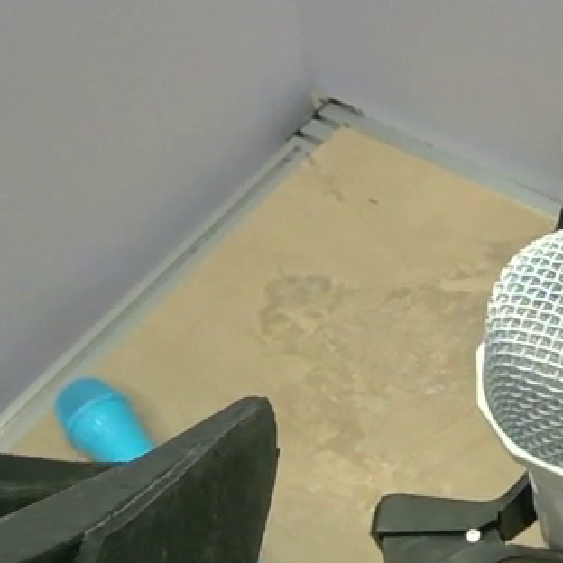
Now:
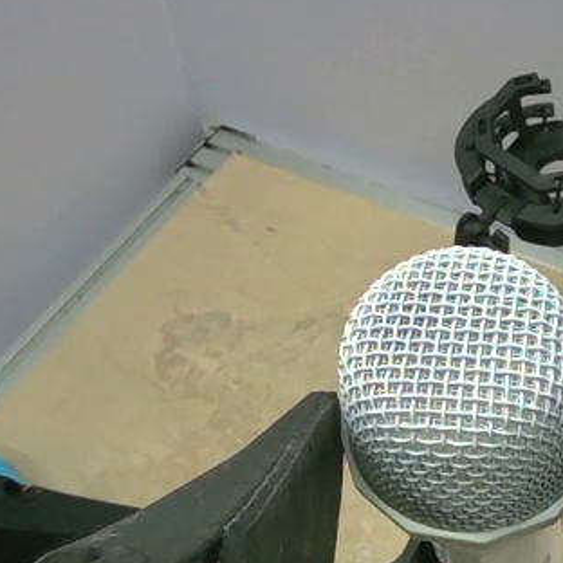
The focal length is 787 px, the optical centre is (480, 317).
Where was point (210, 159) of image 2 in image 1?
[318, 130]
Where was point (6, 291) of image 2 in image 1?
[128, 241]
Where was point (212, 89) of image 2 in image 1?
[325, 63]
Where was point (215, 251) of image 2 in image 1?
[320, 218]
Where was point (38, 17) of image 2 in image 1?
out of view
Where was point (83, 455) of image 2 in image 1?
[191, 398]
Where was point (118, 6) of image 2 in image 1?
out of view
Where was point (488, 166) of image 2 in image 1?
out of view
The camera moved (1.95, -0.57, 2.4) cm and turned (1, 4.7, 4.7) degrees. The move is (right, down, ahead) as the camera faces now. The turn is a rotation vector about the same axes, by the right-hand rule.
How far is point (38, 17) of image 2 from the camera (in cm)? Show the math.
Match in image 1: out of view, so can't triangulate
Estimated depth ≈ 58.1 cm
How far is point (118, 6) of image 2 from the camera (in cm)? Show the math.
Match in image 1: out of view, so can't triangulate
Estimated depth ≈ 64.6 cm
